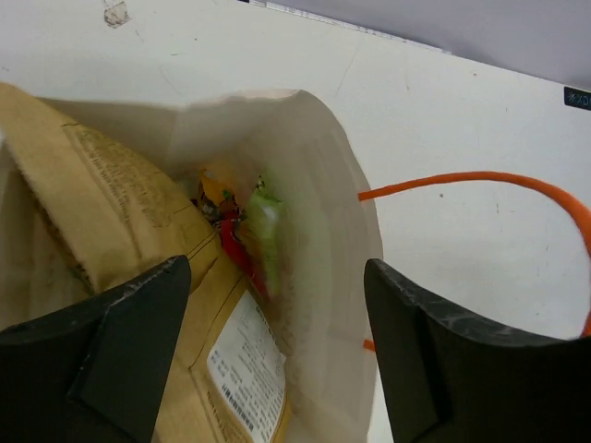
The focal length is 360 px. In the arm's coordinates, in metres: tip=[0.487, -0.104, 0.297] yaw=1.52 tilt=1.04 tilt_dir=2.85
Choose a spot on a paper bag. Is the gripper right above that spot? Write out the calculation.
Paper bag: pixel (328, 208)
Going straight down, the gripper lands at: (193, 264)
Offset right in the image ~ 0.043 m
Offset up in the image ~ 0.032 m
Image right, in the arm's axes = (cos(yaw), sin(yaw)) = (cos(1.52), sin(1.52)) = (0.051, 0.999)
Image up, in the arm's axes = (-sin(yaw), cos(yaw)) = (-0.999, 0.051)
Move = offset right * image right + offset up * image up = 0.043 * (0.051, 0.999) + 0.032 * (-0.999, 0.051) = (-0.030, 0.045) m
Target = tip + move = (0.487, -0.104) + (-0.030, 0.045) = (0.457, -0.059) m
Length of the move = sqrt((-0.030)**2 + 0.045**2) = 0.054 m
Lined up (within 0.02 m)? 0.054 >= 0.02, so no
